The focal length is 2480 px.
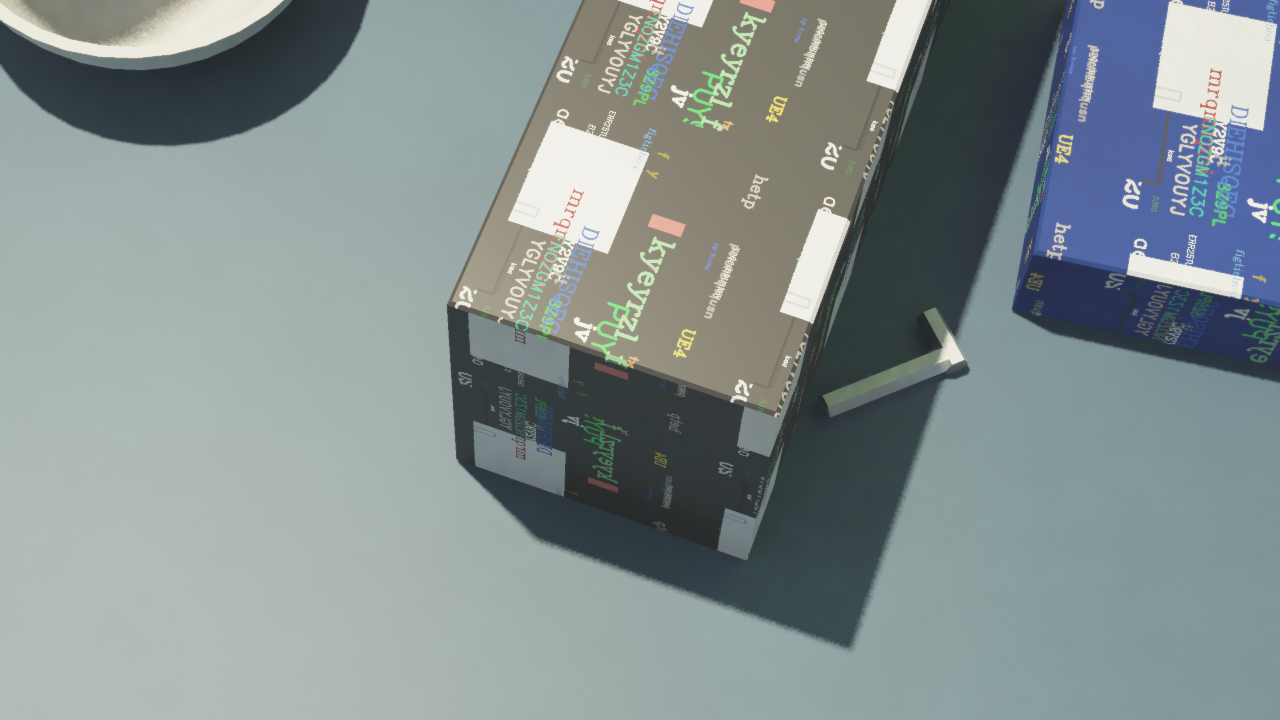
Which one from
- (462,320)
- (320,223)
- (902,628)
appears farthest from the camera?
(320,223)

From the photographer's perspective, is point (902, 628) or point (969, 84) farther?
point (969, 84)

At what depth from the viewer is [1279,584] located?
0.55 m

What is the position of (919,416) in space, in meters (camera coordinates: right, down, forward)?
(0.064, 0.013, 0.568)

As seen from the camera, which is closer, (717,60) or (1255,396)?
(717,60)

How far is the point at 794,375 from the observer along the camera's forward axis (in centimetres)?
48.8

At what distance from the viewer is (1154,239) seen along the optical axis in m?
0.56

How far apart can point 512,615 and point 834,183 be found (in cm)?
12.0

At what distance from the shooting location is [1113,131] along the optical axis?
1.869 ft

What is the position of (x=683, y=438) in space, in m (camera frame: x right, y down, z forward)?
(0.009, 0.016, 0.505)

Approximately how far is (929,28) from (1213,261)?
8.2cm

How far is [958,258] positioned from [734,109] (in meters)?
0.10

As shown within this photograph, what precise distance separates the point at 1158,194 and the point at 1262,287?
0.03 m

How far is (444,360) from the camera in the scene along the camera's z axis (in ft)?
1.87

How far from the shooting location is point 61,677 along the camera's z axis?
53.3 centimetres

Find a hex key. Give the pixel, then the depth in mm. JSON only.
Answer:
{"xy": [902, 371], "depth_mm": 567}

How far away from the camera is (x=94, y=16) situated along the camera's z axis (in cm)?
60.1

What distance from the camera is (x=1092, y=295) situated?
1.857 ft
